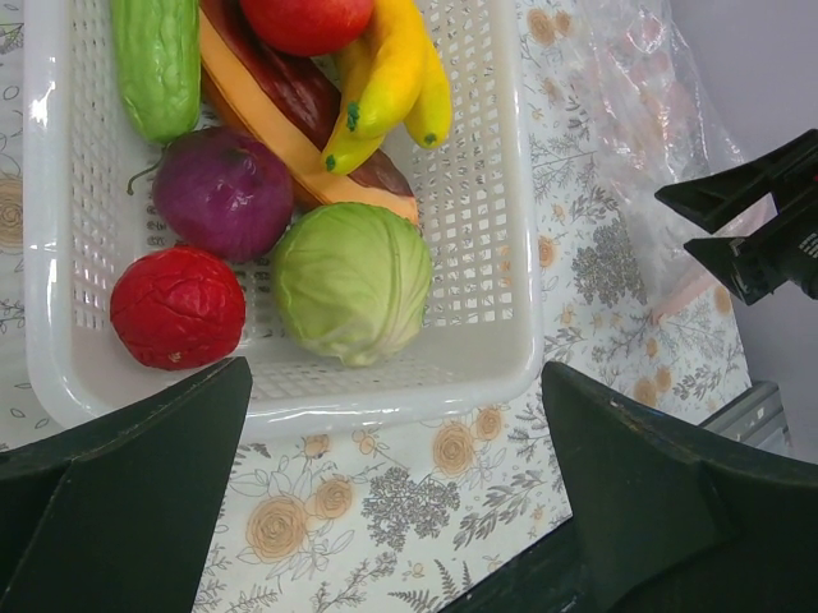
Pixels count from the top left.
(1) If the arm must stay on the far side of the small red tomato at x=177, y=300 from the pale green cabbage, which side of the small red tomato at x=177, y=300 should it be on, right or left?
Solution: left
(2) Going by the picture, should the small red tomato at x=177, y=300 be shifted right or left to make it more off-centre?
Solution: left
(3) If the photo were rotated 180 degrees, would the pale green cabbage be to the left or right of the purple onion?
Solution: left
